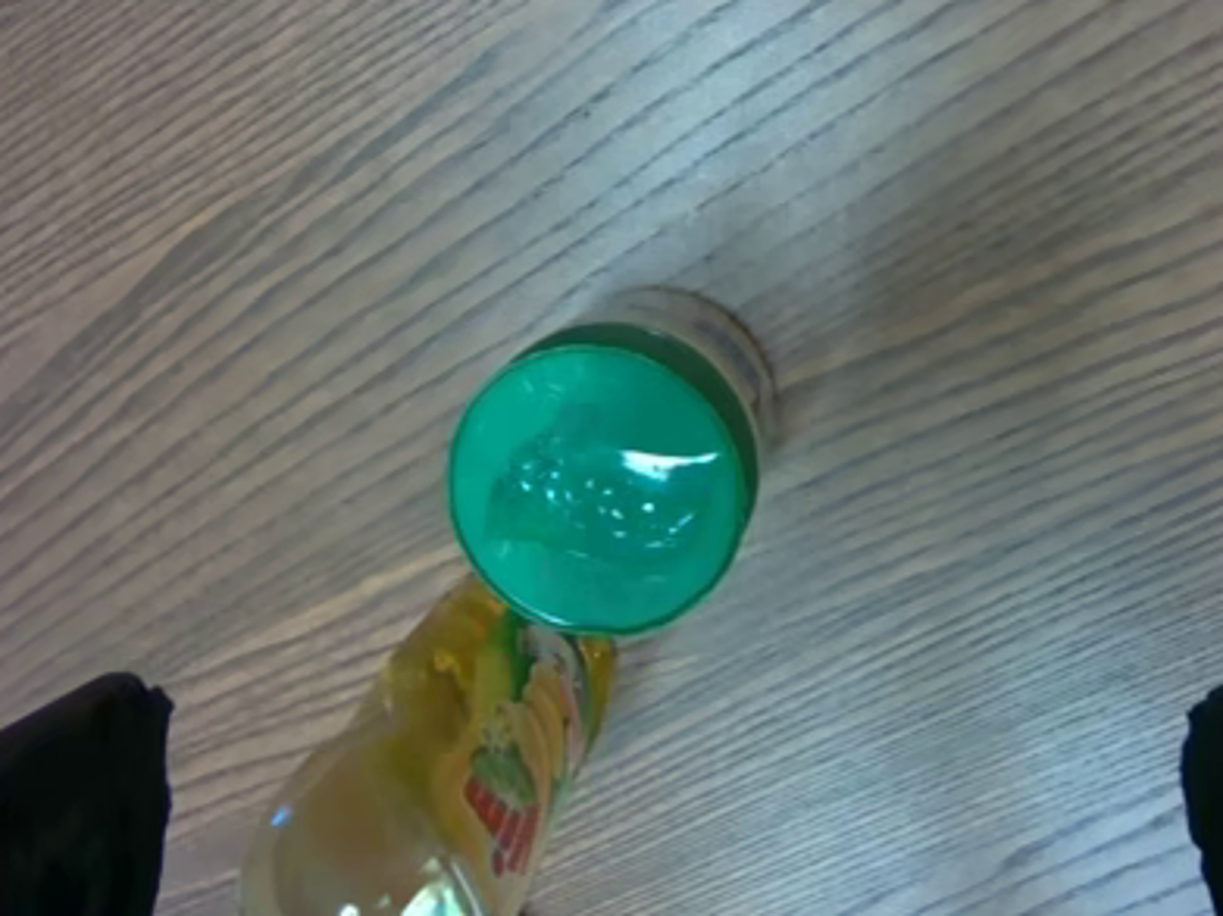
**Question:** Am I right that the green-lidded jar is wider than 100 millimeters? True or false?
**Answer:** False.

